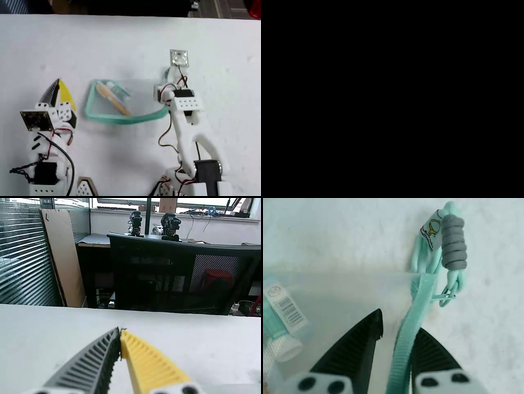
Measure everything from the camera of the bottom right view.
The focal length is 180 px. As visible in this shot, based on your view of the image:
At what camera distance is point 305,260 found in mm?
190

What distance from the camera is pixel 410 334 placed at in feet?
0.351

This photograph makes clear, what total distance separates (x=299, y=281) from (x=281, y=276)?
0.96 inches

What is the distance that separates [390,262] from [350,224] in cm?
5.8

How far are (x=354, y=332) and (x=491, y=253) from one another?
0.146 meters

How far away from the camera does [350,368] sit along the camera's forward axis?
0.258 feet

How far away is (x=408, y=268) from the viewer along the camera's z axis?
0.180 metres

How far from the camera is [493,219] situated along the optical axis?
0.576ft

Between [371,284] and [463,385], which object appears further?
[371,284]

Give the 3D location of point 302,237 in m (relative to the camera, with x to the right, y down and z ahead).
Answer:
(-0.099, -0.061, 0.192)

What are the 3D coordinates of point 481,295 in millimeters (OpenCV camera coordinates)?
(78, 0, 172)

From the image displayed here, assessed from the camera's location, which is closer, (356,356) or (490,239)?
(356,356)

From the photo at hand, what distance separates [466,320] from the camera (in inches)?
6.74

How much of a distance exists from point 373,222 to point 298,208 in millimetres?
83

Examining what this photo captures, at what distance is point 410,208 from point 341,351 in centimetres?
15.4

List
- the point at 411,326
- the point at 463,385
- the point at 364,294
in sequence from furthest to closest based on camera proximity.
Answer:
the point at 364,294, the point at 411,326, the point at 463,385

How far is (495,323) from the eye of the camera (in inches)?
6.64

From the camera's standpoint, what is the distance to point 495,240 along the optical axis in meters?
0.174

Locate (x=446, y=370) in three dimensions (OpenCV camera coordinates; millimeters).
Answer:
(20, 31, 76)

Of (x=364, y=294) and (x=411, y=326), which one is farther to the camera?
(x=364, y=294)

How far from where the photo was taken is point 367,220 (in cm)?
18.7

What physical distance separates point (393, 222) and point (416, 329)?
0.397ft

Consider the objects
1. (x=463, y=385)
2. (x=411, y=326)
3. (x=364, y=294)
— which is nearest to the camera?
(x=463, y=385)
